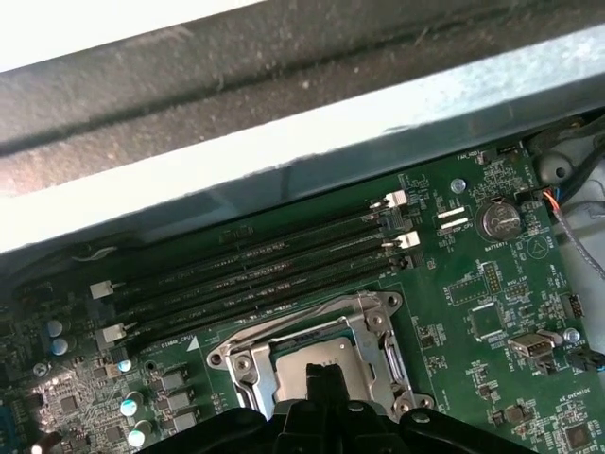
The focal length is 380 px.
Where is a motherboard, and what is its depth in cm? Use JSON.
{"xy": [417, 278], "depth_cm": 19.4}
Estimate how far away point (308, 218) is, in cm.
19.1
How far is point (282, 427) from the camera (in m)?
0.100
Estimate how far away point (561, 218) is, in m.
0.180
